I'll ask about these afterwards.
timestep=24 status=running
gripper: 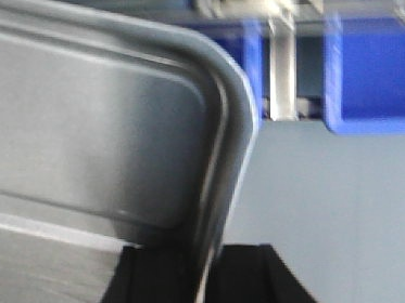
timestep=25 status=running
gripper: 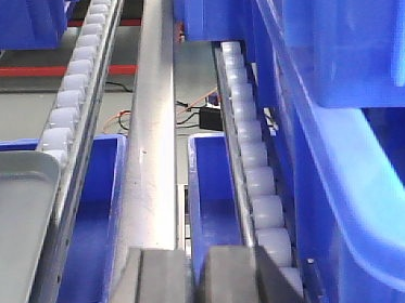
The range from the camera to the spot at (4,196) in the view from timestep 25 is 45 cm.
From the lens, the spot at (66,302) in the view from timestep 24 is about 15 cm away.
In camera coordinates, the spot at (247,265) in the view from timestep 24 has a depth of 10 cm.
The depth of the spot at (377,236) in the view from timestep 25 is 16 cm.
